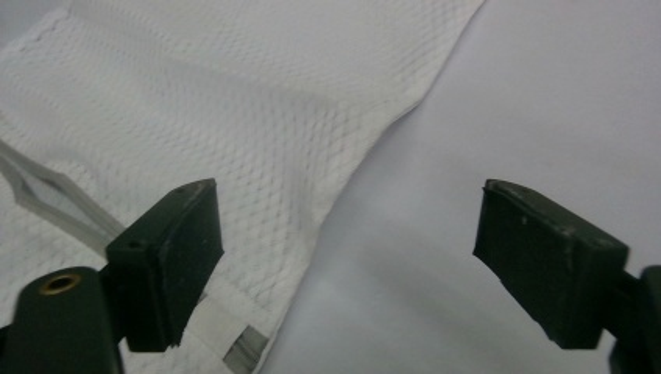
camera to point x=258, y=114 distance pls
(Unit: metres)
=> 0.188 m
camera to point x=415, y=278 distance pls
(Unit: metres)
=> 0.141 m
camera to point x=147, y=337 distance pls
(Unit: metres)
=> 0.066 m
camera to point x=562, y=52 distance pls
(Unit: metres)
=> 0.187 m
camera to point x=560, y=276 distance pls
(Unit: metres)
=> 0.069 m
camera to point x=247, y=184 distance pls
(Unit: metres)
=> 0.170 m
